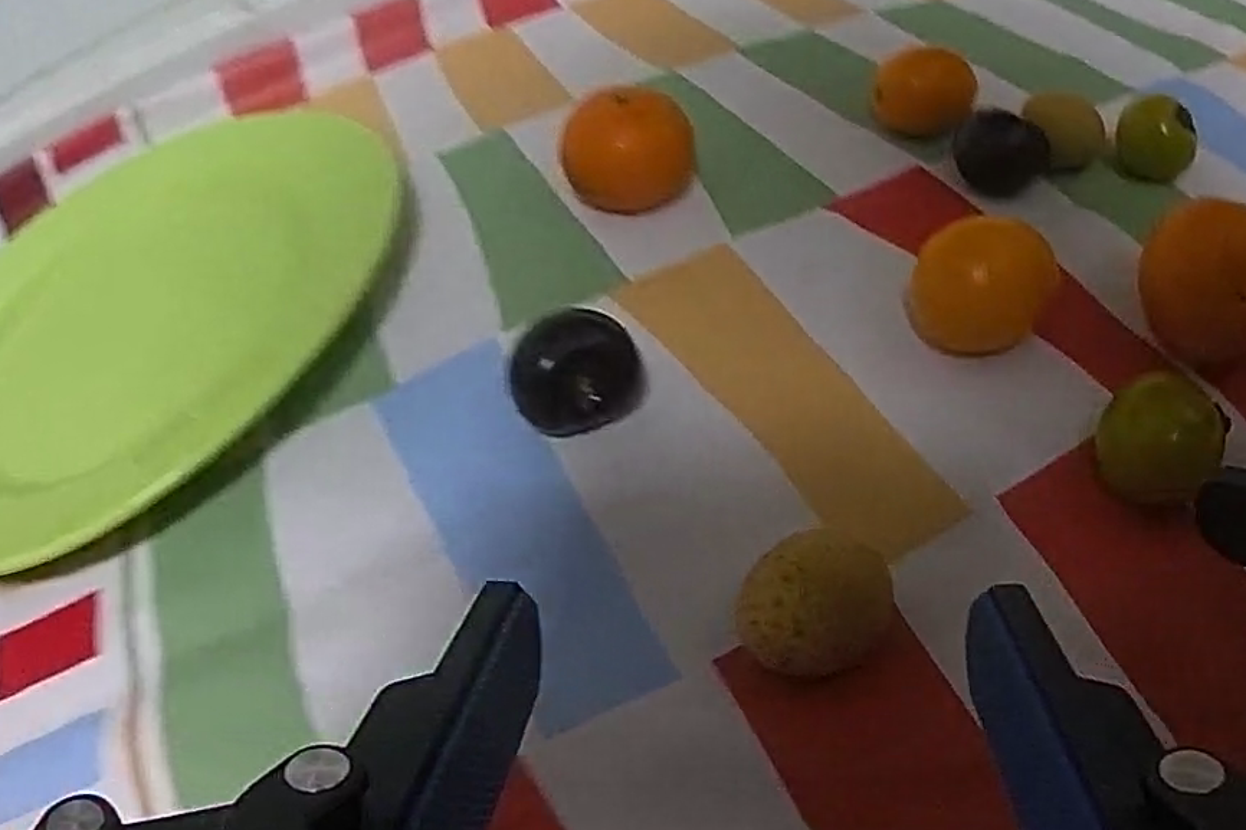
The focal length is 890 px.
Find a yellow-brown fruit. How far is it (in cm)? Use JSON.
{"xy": [813, 603], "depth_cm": 14.4}
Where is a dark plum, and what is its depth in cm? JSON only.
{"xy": [571, 373], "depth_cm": 18.9}
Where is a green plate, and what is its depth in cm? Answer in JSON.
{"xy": [138, 341], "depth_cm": 23.6}
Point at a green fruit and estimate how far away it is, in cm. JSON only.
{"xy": [1160, 435], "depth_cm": 16.2}
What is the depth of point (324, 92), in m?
0.364
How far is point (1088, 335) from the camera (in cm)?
21.1
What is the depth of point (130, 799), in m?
0.135
